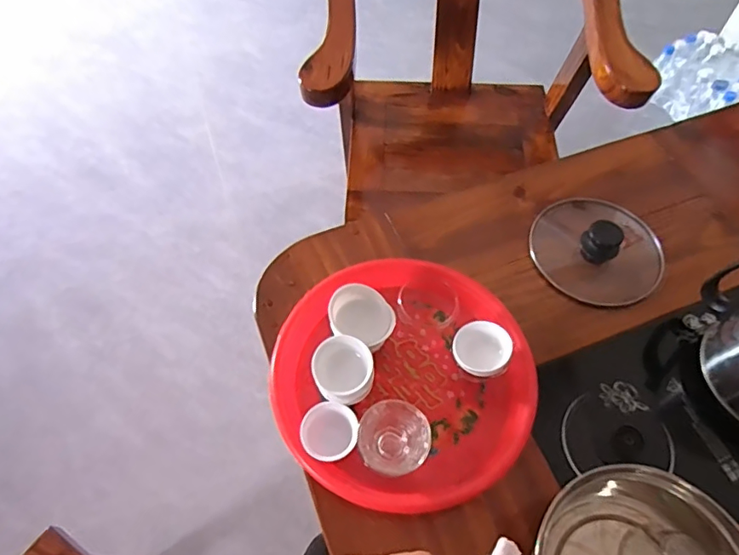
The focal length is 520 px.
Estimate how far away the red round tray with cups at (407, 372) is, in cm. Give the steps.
Edge pixels: (269, 385), (538, 387)
Real size ≈ 26.4 cm
Size in pixels = √((538 - 269)² + (387 - 385)²) = 269 px
Distance from the camera = focal length × real size / size in pixels = 520 × 26.4 / 269 = 51.0 cm
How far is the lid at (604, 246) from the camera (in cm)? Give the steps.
Edge pixels: (529, 254), (664, 255)
Real size ≈ 15.9 cm
Size in pixels = √((664 - 529)² + (255 - 254)²) = 135 px
Distance from the camera = focal length × real size / size in pixels = 520 × 15.9 / 135 = 61.2 cm
